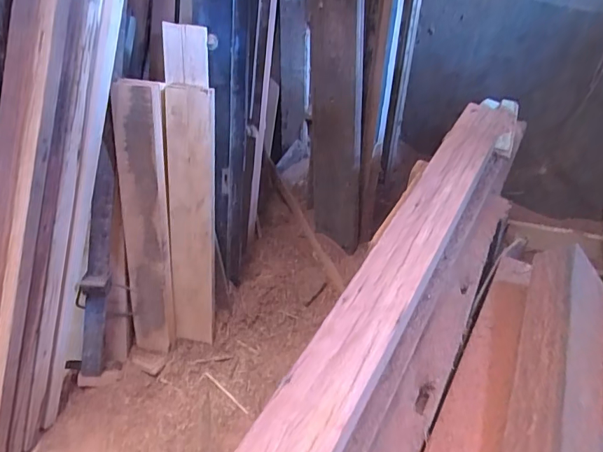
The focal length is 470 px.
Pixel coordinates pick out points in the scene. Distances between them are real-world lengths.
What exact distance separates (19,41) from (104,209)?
0.43m

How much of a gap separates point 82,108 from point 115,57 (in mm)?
194

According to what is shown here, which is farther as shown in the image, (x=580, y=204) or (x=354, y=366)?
(x=580, y=204)

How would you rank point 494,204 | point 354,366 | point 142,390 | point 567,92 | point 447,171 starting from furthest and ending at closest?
point 567,92 → point 142,390 → point 494,204 → point 447,171 → point 354,366

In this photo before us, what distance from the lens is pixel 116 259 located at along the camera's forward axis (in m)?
1.26

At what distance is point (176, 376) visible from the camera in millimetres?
1354

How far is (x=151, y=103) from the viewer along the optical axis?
1.11 meters

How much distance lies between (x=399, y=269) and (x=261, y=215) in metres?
1.22

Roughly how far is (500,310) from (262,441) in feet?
1.82

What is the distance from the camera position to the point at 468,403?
68.6 centimetres

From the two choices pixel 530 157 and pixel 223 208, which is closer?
pixel 223 208

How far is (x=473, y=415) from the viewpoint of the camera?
66.3cm

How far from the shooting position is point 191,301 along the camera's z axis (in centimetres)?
134.5

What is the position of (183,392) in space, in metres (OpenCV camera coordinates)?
(-0.335, 0.474, 1.329)

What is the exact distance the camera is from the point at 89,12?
37.55 inches

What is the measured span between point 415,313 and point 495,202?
443mm

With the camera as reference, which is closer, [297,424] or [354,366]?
[297,424]

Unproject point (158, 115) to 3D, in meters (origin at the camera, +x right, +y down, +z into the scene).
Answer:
(-0.351, -0.273, 1.145)

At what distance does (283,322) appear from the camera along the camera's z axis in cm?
150.5

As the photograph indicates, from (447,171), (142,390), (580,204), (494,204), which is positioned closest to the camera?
(447,171)

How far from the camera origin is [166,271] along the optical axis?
49.60 inches

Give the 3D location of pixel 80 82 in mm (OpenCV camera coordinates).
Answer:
(-488, -316, 1028)

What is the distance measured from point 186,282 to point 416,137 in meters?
1.01
